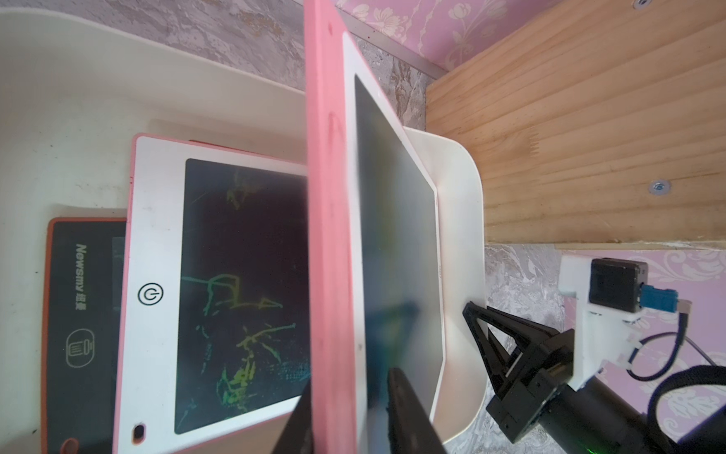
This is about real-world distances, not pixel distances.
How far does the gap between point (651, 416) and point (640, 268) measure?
0.10 metres

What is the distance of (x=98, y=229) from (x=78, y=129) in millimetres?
61

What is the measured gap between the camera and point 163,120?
7.48 inches

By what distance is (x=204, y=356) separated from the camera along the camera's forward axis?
0.620 feet

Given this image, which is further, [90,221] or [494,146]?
[494,146]

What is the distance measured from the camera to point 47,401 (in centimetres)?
15.3

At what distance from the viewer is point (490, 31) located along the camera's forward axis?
0.35m

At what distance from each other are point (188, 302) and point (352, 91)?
0.17 m

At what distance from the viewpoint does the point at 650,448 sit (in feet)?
0.62

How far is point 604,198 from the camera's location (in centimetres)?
21.7

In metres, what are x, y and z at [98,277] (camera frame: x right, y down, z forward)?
(-0.160, 0.028, 0.166)

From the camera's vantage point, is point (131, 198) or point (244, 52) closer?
point (131, 198)

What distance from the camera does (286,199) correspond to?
228 millimetres

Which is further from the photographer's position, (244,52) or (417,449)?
(244,52)

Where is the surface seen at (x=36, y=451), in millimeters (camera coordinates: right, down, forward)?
(-182, 117, 153)

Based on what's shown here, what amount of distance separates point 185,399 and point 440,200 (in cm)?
27.7

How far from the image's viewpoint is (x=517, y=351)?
26.4 cm

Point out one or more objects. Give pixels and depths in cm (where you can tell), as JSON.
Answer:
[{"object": "writing tablet", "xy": [330, 195], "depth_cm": 7.1}, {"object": "white tablet", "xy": [154, 238], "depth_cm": 17.8}, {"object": "storage box", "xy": [29, 87]}, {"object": "raised tablet", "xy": [330, 238]}, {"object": "black tablet", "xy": [81, 324], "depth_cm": 16.1}]
